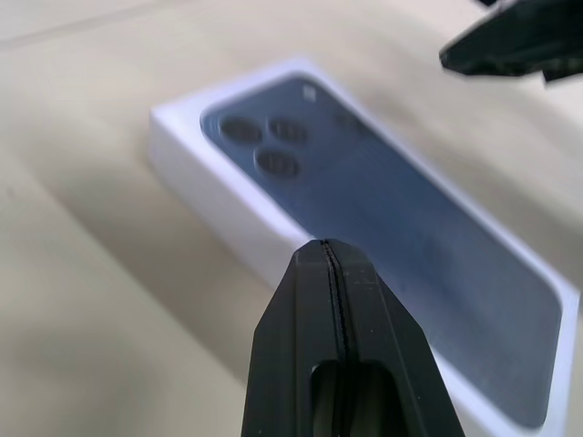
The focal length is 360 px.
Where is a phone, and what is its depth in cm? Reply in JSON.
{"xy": [485, 309], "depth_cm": 12.6}
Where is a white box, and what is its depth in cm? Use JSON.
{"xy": [243, 216], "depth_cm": 11.9}
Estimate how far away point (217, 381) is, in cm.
11.3
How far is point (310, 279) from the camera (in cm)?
7.3
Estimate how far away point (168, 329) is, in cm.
11.7
